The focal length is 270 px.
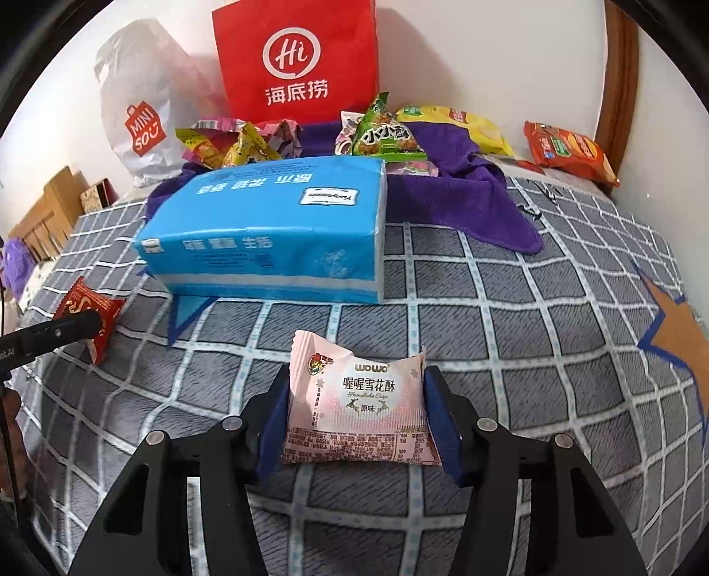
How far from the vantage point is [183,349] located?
138 millimetres

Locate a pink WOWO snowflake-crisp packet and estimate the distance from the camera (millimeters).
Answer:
[359,399], 94 millimeters

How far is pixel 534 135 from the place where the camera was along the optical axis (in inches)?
13.04

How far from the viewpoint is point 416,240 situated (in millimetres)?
189

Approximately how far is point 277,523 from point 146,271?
22.5 centimetres

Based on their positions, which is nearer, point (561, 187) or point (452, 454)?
point (452, 454)

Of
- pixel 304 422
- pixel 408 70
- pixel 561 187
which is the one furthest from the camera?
pixel 408 70

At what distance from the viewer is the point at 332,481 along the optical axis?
0.088 m

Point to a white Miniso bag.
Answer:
(138, 115)

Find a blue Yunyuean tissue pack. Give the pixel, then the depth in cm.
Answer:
(266, 235), 11.8 cm

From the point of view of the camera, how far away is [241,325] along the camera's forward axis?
14.8 cm

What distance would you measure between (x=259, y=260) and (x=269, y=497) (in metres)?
0.110

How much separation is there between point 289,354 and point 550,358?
142 mm

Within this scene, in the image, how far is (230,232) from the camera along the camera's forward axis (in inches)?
4.68

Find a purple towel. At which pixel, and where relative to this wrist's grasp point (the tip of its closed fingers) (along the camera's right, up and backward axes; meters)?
(465,200), offset (0.076, 0.110, -0.050)

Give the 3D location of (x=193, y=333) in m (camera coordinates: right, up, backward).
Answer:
(-0.102, -0.020, -0.145)

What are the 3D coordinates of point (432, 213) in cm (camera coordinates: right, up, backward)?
(5.5, 6.7, -19.5)

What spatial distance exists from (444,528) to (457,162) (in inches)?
10.73

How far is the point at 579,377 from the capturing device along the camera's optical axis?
0.361 ft

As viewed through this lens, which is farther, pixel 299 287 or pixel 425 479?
pixel 299 287

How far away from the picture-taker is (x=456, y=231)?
195 mm
